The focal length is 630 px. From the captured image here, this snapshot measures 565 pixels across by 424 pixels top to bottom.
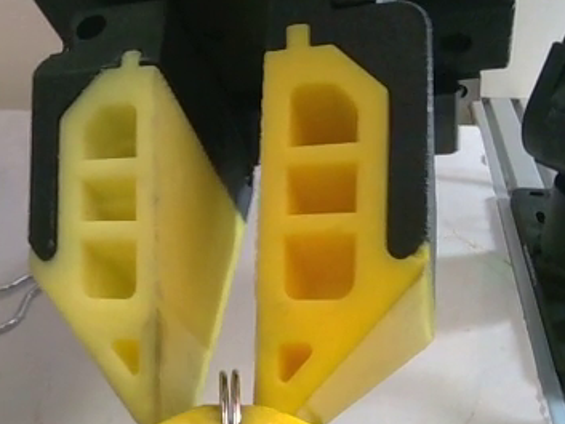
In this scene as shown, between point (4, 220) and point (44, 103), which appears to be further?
point (4, 220)

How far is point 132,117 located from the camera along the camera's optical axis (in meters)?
0.110

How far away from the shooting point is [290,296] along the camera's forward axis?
97mm

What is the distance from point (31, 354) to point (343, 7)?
33.4 centimetres

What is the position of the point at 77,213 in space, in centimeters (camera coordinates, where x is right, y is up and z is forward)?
(-3.5, 0.0, 10.6)

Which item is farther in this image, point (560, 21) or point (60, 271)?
point (560, 21)

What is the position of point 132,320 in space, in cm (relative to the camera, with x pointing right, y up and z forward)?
(-2.5, -1.8, 10.1)

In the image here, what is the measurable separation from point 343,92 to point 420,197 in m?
0.020

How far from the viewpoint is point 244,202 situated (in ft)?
0.503

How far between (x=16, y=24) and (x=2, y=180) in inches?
10.94

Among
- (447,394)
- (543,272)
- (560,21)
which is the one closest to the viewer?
(447,394)

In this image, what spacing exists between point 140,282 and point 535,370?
31.4 cm

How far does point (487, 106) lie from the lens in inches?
26.71

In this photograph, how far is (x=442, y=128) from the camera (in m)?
0.148

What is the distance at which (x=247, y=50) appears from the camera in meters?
0.132

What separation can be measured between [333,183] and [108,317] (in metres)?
0.043

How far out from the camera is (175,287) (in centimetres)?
10.8

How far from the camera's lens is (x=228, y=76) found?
0.139 m

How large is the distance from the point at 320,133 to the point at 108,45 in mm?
43

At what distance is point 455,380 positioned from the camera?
1.160 feet

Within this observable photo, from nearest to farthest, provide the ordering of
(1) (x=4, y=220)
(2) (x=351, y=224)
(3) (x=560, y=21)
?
(2) (x=351, y=224), (1) (x=4, y=220), (3) (x=560, y=21)

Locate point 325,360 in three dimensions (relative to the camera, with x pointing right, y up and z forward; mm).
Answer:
(6, -22, 94)

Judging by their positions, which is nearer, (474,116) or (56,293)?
(56,293)
